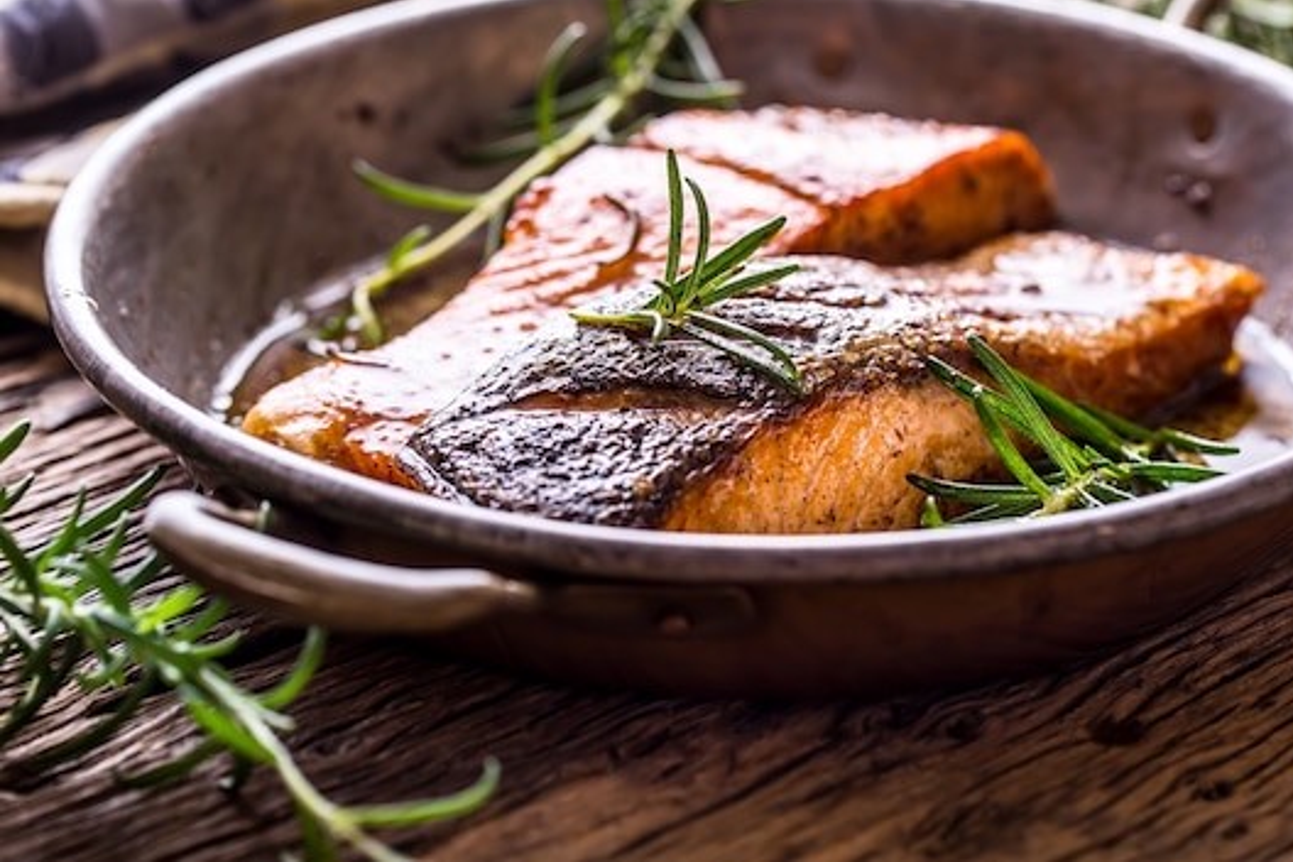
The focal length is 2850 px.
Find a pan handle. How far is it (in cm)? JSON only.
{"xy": [410, 588], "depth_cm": 40.4}
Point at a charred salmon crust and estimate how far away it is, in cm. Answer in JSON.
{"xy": [848, 402], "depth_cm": 47.8}
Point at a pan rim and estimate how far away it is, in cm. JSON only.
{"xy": [770, 552], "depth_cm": 41.7}
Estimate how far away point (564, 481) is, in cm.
45.6
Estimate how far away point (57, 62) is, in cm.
61.7
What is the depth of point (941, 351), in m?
0.494
